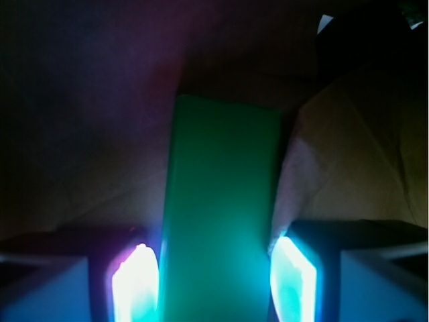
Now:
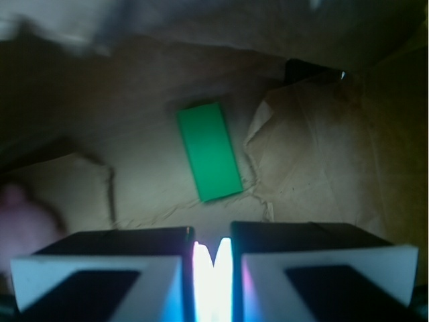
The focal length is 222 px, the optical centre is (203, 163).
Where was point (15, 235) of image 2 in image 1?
out of view
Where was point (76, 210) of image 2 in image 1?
out of view
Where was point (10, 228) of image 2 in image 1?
out of view
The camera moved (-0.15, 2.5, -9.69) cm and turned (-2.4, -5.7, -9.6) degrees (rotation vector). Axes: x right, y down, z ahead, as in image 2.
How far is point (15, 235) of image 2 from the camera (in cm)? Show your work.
In image 1: out of view, so can't triangulate
Depth ~ 11.3 cm
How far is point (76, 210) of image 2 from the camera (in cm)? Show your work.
In image 1: out of view, so can't triangulate
Depth ~ 14.3 cm
